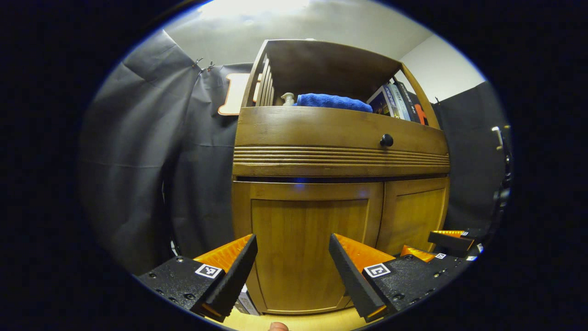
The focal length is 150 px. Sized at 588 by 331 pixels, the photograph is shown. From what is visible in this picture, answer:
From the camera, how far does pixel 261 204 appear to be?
0.774 ft

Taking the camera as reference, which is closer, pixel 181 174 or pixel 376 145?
pixel 376 145

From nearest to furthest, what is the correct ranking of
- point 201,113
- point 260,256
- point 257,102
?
point 260,256, point 257,102, point 201,113

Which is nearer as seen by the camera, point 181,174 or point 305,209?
point 305,209

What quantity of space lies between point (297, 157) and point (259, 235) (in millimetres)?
169

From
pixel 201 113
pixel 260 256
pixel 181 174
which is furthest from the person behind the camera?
pixel 201 113

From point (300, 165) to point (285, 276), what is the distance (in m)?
0.265

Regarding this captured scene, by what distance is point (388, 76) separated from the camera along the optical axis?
45.7 cm

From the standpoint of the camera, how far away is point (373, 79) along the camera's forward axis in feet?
1.682

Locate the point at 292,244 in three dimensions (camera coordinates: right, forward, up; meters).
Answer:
(-0.003, 0.233, -0.160)

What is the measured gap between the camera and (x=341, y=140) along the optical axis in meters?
0.247

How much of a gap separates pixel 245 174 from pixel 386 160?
0.261 m

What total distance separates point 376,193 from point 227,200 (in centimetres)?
60.6

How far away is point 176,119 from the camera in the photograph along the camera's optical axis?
18.10 inches

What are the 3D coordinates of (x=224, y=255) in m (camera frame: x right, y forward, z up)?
(-0.057, 0.089, -0.082)

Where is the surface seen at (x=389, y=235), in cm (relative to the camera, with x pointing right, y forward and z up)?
(20.5, 23.7, -16.8)

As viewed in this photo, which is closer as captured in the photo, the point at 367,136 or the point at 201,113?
the point at 367,136

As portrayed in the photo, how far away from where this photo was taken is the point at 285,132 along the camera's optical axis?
247 millimetres

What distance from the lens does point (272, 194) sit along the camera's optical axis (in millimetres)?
235

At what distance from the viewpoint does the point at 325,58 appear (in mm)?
435

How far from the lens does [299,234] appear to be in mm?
235

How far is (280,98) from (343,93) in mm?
337

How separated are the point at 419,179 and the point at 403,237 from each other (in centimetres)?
16.0
